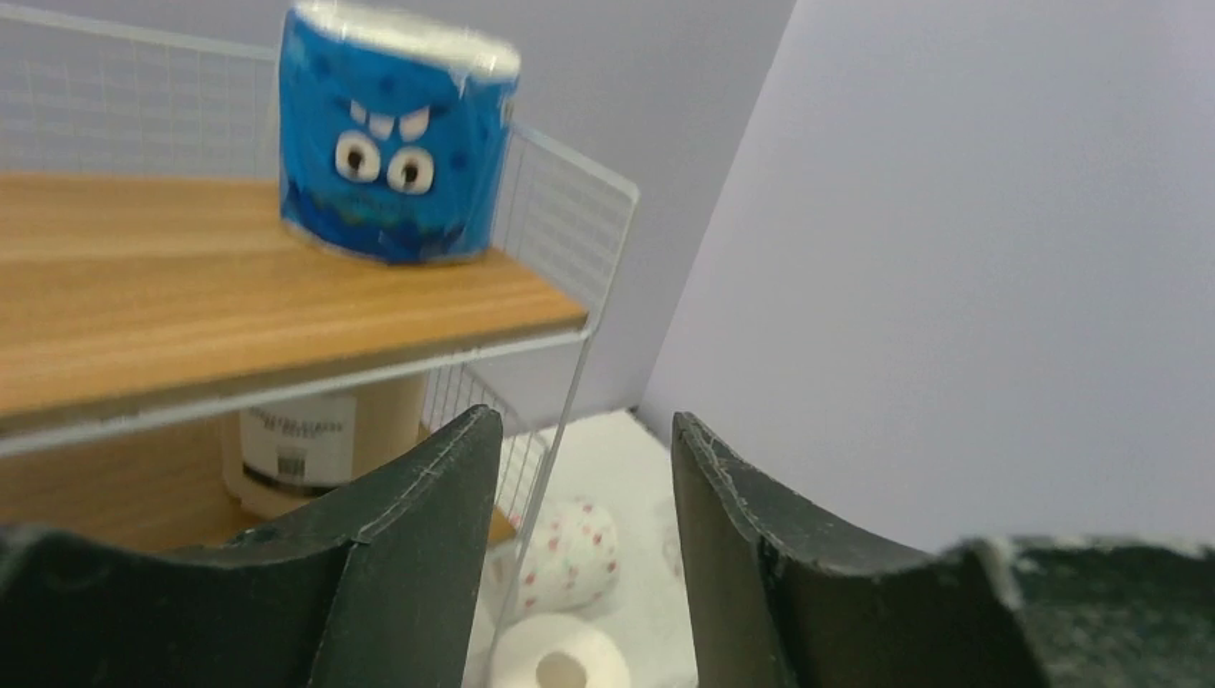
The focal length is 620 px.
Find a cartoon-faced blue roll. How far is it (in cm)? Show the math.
Location: (394, 79)
Opposite edges: (280, 118), (502, 155)
Apparent size = √((502 - 280)² + (155 - 118)²) = 225 px
Real size ≈ 10.2 cm
Depth = focal length × real size / apparent size = 620 × 10.2 / 225 = 28.1 cm
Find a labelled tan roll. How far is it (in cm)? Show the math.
Location: (305, 443)
Opposite edges: (223, 470), (417, 432)
Apparent size = √((417 - 223)² + (470 - 432)²) = 198 px
Real size ≈ 10.8 cm
Depth = focal length × real size / apparent size = 620 × 10.8 / 198 = 33.8 cm
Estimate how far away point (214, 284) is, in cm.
24.8
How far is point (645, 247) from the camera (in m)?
0.843
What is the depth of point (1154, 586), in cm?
3.2
